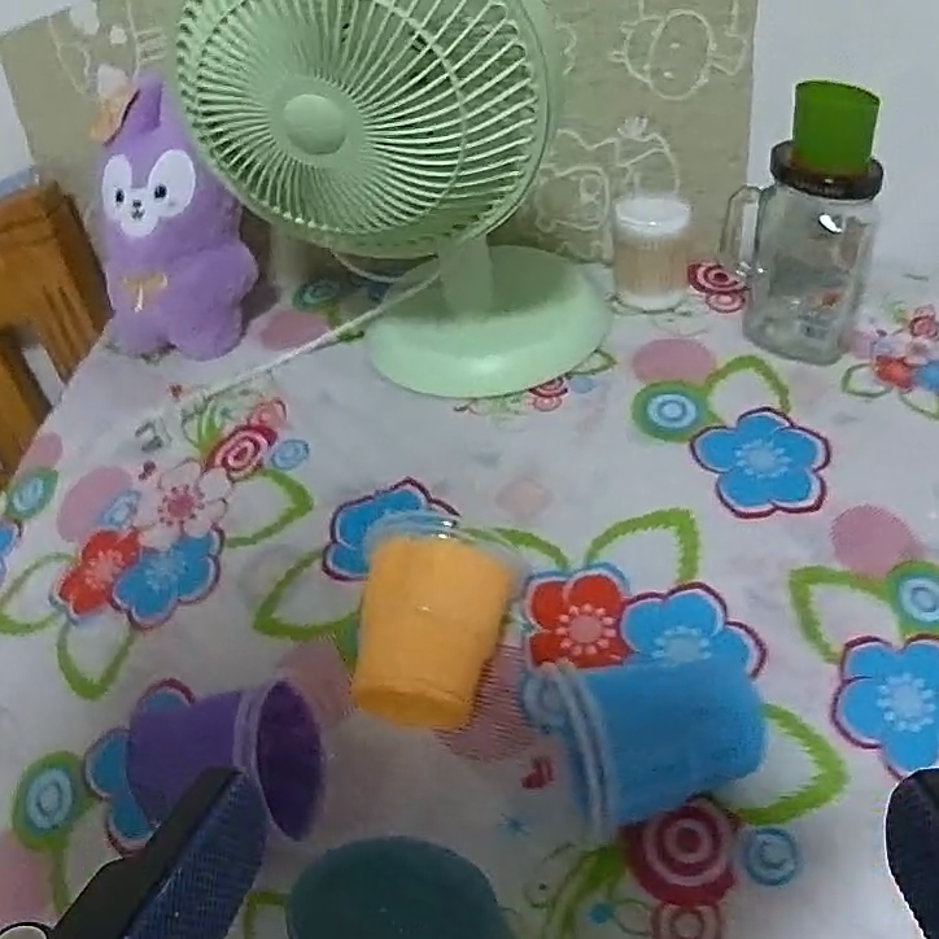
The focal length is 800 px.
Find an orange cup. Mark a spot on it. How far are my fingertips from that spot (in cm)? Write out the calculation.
Where the fingertips would meet: at (581, 774), depth ≈ 12.9 cm
Orange cup: at (433, 611), depth ≈ 33.7 cm
Forward = object depth - fingertip depth = 33.7 - 12.9 = 20.8 cm
Right of the fingertips ≈ -6.1 cm
Down from the fingertips ≈ -1.2 cm
Straight-line distance = √(forward² + right² + down²) = √(20.8² + (-6.1)² + (-1.2)²) = 21.7 cm
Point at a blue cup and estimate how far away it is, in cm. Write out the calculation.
Location: (656, 734)
Edge pixels: (651, 662), (677, 806)
Apparent size = √((677 - 651)² + (806 - 662)²) = 146 px
Real size ≈ 5.8 cm
Distance from the camera = focal length · real size / apparent size = 800 · 5.8 / 146 = 31.8 cm
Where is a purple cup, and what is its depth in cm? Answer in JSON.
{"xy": [160, 752], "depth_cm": 29.7}
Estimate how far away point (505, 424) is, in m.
0.496
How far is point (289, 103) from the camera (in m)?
0.320
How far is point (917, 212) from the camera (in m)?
0.574
